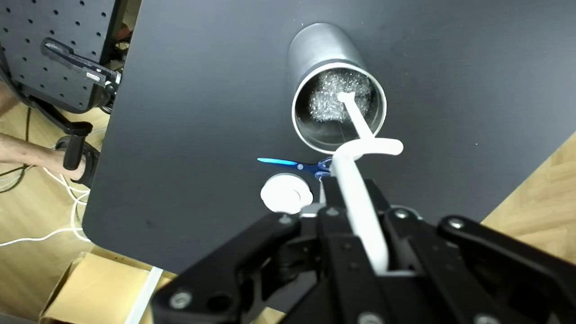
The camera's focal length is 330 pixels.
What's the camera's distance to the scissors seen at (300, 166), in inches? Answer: The scissors seen at (300, 166) sits about 23 inches away.
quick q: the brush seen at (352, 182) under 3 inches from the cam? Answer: no
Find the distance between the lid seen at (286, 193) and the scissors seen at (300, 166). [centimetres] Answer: Around 6 centimetres, point to point.
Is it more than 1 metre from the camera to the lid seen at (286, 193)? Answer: no
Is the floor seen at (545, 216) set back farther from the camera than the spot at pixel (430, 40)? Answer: yes
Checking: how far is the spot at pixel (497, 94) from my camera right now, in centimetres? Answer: I'd say 52 centimetres.
